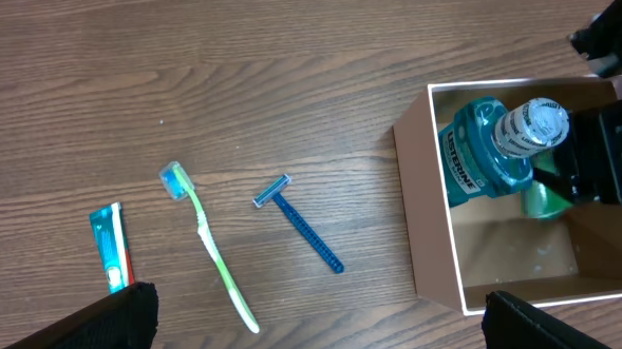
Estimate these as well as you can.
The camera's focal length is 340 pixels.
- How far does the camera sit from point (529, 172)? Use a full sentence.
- The z-distance from the camera to point (529, 172) is 9 inches.
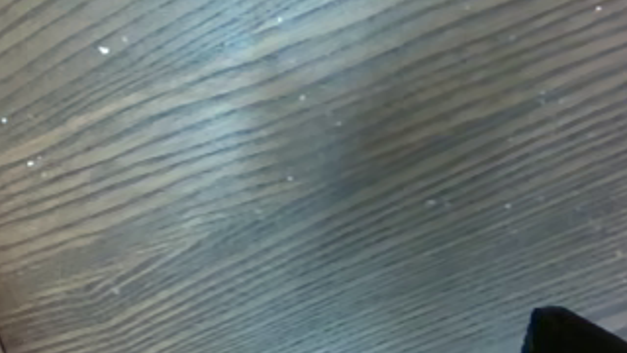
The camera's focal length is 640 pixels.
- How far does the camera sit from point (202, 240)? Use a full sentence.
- The z-distance from the camera to point (202, 240) is 11 inches.
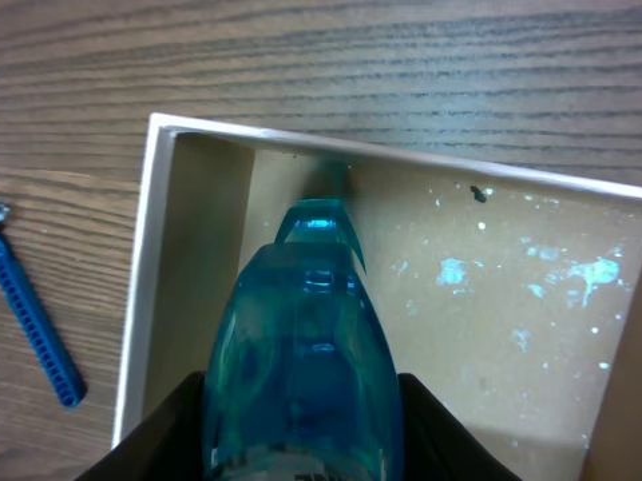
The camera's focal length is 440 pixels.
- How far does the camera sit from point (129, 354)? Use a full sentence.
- The z-distance from the camera to point (129, 354) is 5 inches.
